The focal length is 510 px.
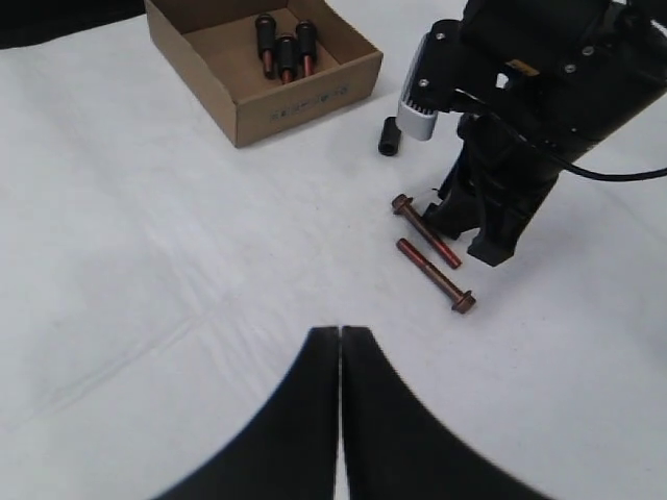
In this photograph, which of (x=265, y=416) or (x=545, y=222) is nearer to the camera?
(x=265, y=416)

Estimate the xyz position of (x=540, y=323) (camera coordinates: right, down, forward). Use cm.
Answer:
(15.7, 7.3, 39.4)

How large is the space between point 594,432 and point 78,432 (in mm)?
331

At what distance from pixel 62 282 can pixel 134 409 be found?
0.100 meters

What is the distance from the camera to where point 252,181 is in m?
0.415

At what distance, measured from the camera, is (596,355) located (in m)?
0.388

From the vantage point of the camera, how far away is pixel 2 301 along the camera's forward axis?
0.330 meters

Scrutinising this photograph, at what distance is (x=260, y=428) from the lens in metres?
0.076

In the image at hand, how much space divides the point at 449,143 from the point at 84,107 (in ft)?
1.034

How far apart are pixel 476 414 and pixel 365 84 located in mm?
290

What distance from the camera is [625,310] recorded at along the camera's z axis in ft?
1.360

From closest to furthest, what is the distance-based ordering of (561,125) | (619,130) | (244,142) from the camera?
(561,125) < (244,142) < (619,130)

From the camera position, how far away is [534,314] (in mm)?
398

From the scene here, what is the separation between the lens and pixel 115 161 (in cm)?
40.0

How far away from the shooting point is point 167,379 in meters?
0.324

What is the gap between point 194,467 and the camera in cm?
30.1

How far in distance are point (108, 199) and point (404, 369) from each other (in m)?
0.247

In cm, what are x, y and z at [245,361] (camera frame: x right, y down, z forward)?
(-5.8, 8.8, 33.8)

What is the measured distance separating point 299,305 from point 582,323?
0.220 m

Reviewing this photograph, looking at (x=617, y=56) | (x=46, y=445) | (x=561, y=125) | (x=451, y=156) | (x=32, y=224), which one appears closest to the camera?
(x=617, y=56)

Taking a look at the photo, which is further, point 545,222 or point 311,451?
point 545,222

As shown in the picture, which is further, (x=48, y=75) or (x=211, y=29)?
(x=211, y=29)

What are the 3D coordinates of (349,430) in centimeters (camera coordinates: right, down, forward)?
(0.3, 3.8, 9.6)
